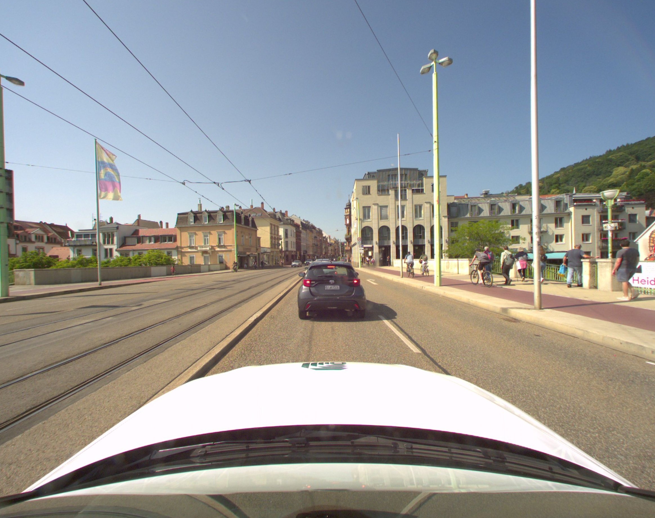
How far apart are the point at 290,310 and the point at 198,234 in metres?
46.5

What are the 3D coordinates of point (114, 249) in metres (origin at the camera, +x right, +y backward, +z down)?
(-40.28, -50.27, -1.78)

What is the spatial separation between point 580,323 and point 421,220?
138 ft

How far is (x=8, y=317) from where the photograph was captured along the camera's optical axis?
312 inches

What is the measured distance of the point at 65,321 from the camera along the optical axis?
6.99 m

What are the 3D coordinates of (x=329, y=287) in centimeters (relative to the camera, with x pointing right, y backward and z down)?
(2, -675, 70)

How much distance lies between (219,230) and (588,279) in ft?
157

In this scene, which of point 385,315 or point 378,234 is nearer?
point 385,315

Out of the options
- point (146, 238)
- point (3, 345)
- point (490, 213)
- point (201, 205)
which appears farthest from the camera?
point (201, 205)

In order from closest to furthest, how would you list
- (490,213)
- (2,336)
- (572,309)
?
(2,336)
(572,309)
(490,213)

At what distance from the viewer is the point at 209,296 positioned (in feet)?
37.4

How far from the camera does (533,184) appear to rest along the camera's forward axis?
7.08m

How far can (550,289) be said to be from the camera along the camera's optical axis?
10.5 meters

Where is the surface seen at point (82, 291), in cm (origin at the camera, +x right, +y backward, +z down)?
(-1504, -1624, 194)

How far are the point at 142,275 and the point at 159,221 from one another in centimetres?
5688

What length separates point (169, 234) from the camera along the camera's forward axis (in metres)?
52.3

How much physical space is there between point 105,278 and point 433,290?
88.2 feet

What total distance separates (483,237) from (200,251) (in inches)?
1752

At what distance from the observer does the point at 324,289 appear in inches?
270

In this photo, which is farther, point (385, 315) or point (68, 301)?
point (68, 301)

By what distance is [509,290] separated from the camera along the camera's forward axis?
1073cm

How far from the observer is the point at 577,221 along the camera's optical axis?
4294 centimetres

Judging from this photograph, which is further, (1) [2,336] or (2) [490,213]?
(2) [490,213]
